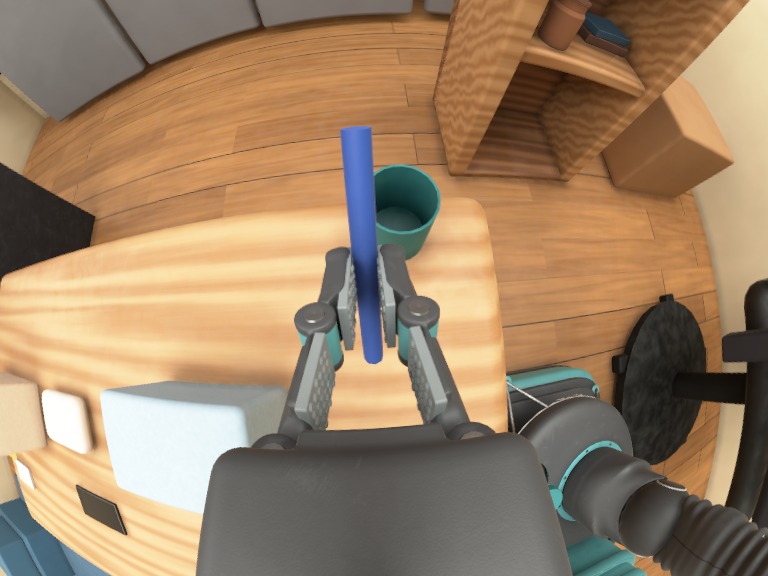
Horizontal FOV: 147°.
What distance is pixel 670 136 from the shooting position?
54.8cm

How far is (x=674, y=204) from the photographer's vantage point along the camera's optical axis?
909mm

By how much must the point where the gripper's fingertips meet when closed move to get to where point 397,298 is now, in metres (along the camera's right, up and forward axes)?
(0.013, -0.006, -0.023)

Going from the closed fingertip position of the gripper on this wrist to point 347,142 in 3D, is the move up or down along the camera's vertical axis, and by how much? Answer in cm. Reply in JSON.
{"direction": "up", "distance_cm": 5.1}

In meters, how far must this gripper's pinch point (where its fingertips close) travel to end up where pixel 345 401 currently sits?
0.23

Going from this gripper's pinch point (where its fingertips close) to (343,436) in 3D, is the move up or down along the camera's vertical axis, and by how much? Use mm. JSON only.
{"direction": "down", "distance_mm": 34}

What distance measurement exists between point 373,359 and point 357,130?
0.12 m

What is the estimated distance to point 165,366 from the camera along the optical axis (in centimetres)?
31.7

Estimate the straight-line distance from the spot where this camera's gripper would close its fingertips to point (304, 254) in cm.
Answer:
23.1

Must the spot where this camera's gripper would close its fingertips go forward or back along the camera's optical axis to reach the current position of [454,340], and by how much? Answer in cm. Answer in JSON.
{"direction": "forward", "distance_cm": 19.7}

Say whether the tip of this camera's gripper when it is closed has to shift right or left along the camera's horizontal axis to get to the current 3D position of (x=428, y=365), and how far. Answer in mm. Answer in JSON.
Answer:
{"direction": "right", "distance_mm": 21}

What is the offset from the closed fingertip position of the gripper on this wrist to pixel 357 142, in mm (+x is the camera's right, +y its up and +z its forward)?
(-2, 51, -37)

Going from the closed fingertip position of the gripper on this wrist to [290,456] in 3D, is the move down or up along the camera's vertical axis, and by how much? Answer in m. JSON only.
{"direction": "down", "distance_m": 0.035}

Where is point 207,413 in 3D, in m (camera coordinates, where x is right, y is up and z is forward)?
(-0.137, -0.098, 0.191)

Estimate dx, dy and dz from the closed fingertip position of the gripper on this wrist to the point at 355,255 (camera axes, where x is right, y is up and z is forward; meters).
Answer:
(-0.005, 0.013, -0.005)

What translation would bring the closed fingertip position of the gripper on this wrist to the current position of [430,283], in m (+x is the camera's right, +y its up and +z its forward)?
(0.062, 0.003, 0.208)

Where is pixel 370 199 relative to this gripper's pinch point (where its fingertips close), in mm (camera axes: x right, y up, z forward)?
(2, 34, -21)

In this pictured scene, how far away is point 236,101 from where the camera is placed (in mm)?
925
